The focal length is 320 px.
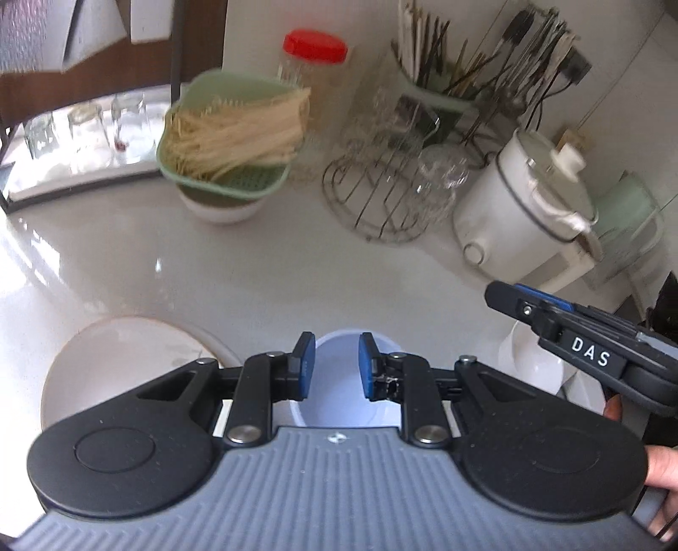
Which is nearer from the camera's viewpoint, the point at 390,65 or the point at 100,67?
the point at 100,67

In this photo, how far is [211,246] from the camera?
1.125 feet

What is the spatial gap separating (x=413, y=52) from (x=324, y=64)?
133mm

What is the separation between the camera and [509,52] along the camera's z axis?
0.449 metres

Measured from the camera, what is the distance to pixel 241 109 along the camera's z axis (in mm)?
276

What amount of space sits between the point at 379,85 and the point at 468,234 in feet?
0.847

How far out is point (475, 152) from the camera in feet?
2.175

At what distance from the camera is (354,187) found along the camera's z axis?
1.493 feet

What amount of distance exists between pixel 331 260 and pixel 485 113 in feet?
1.573

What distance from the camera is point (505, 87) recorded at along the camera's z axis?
47.5 centimetres

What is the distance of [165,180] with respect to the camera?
0.367m

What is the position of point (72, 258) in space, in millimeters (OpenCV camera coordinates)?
(-310, -10, 273)

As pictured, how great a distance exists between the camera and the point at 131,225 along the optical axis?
12.62 inches

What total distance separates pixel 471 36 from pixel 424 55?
0.622 ft

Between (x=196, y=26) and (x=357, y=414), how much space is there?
485mm

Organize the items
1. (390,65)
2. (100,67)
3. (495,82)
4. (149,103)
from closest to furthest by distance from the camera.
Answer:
1. (100,67)
2. (149,103)
3. (390,65)
4. (495,82)

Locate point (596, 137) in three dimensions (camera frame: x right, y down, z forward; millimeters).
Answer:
(882, -444, 746)

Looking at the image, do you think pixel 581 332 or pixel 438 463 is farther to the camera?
pixel 581 332

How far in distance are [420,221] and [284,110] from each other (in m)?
0.278

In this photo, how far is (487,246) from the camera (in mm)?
416

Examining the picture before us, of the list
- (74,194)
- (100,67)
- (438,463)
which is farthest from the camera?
(74,194)

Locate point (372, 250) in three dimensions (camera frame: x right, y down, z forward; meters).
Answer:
(0.044, -0.022, 0.412)

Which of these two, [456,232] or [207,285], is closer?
[207,285]
